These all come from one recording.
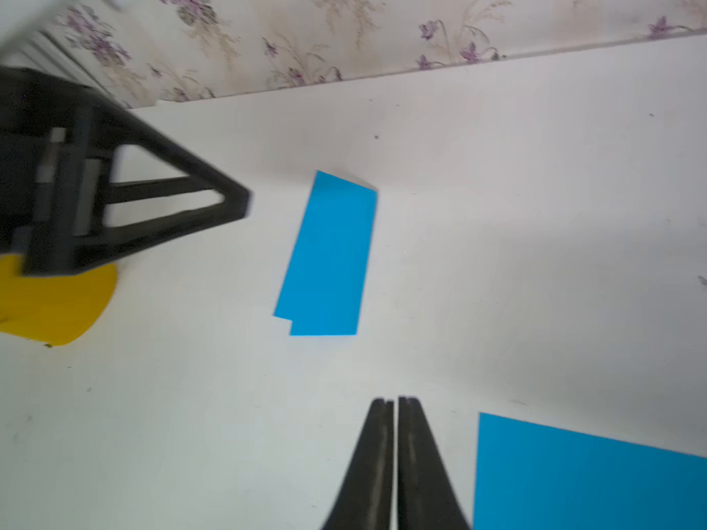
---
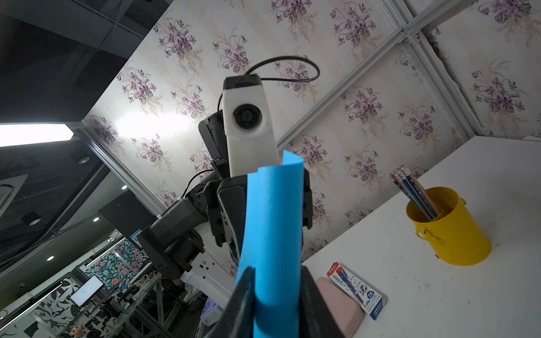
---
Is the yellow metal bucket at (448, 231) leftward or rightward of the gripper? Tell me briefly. Right, no doubt.
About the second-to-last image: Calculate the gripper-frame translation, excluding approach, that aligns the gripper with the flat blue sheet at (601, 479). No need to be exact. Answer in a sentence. Shift it 11 centimetres to the right and 10 centimetres down.
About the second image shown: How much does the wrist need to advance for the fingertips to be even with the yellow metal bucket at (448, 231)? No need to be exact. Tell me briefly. About 20 centimetres along the axis.
